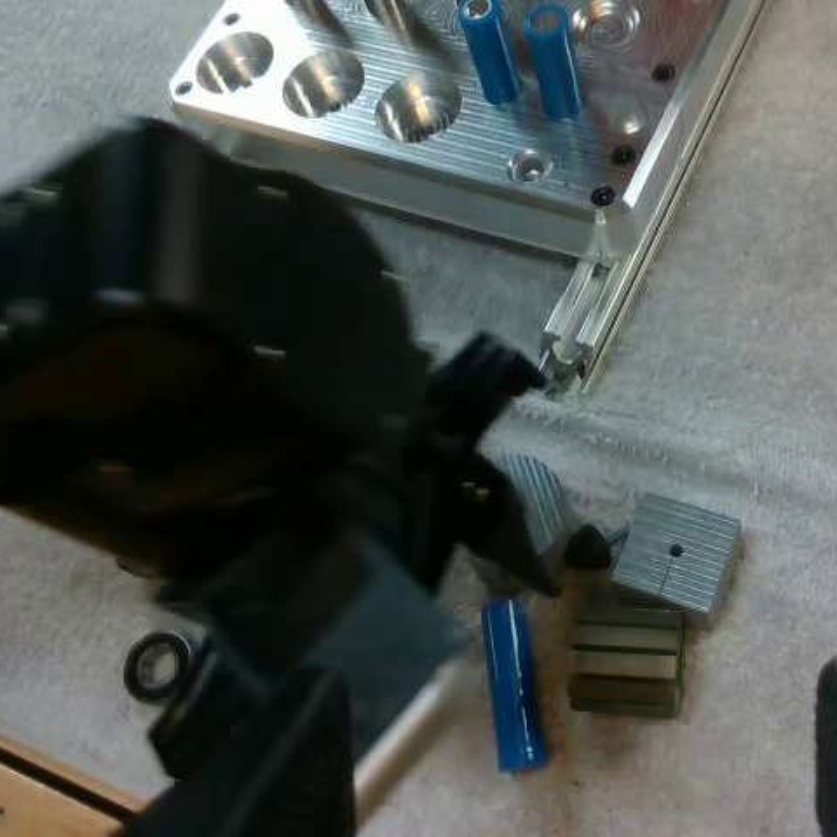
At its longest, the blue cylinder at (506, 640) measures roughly seven centimetres.
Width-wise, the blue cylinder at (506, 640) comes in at two centimetres.
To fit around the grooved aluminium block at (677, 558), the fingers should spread four centimetres.
